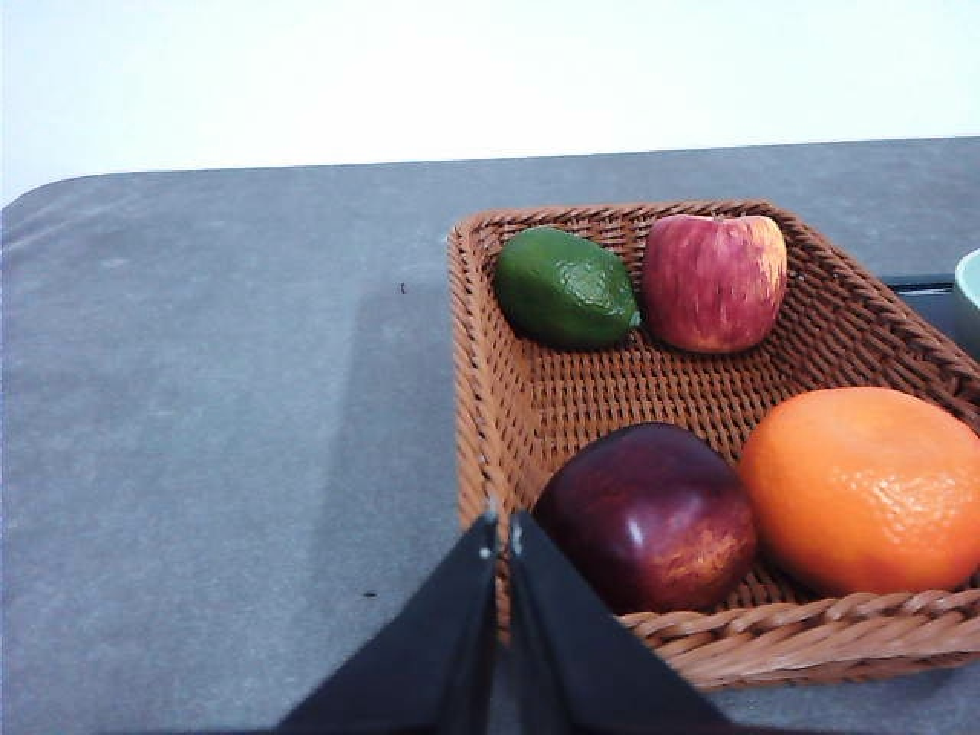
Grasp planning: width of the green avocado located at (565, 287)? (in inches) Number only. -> 2.3
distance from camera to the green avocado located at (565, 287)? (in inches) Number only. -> 13.6
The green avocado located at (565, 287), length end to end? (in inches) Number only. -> 3.3
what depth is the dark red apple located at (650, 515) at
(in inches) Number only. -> 7.7
